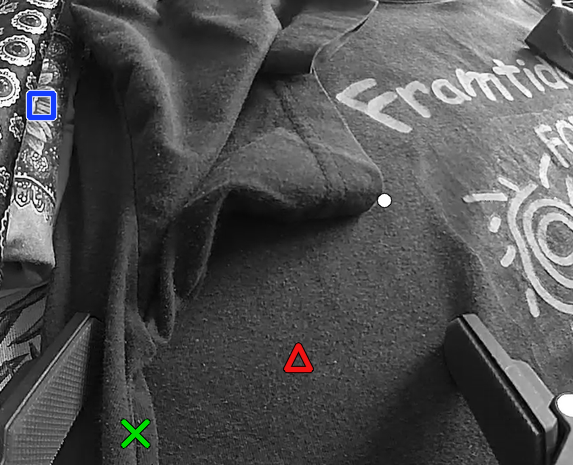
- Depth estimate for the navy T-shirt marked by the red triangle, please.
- 11 centimeters.
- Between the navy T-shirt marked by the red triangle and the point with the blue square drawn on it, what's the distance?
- 12 centimeters.
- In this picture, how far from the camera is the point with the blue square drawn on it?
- 12 centimeters.
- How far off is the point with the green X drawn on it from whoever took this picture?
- 9 centimeters.
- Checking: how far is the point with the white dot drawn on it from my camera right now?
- 14 centimeters.
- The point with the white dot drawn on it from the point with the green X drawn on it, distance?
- 11 centimeters.
